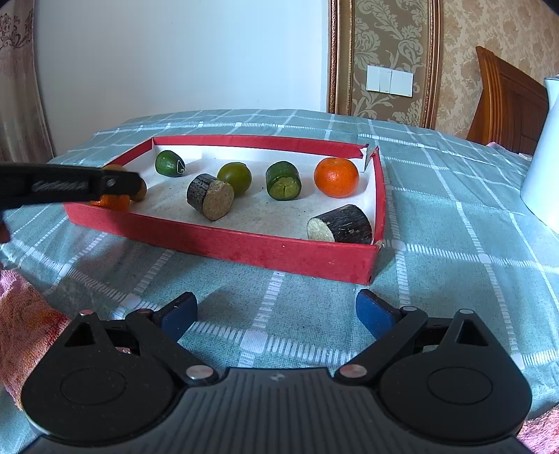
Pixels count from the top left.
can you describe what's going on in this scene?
a shallow red tray with a white inside sits on a table covered with a blue-green cloth, and it has several small rounded objects in green, orange and grey in it. black gripper parts show along the bottom and left of the view. behind the table there's a pale wall panel, some patterned wallpaper and a dark wooden headboard or chair back.
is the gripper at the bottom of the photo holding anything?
no, nothing between its two black jaws
ok so pixel 182,89 and pixel 202,279, which one is further away from the camera in this shot
Reply in plain English.
Of pixel 182,89 and pixel 202,279, the one with the larger depth is pixel 182,89.
By how much does the camera's distance to pixel 396,85 exceed its distance to pixel 143,203 in inches? A rough figure will do. Reply in plain English.
The offset in depth of pixel 396,85 relative to pixel 143,203 is 18 inches.
Can you tell how far the box at 224,244 is from the camera in inches? A rough figure will do. Reply in plain English.
The box at 224,244 lies at roughly 7 inches from the camera.
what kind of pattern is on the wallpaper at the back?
a floral, damask-like pattern
Between pixel 465,102 and pixel 244,16, which is further from where the shot was taken? Reply in plain English.
From the camera's viewpoint, the farther of pixel 244,16 and pixel 465,102 is pixel 465,102.
